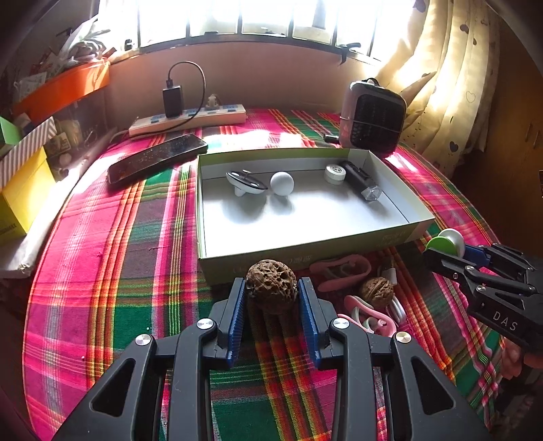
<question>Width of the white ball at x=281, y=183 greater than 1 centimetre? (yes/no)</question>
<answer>yes</answer>
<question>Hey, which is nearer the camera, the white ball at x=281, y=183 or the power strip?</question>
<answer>the white ball</answer>
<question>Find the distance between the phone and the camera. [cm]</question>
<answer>25.7 centimetres</answer>
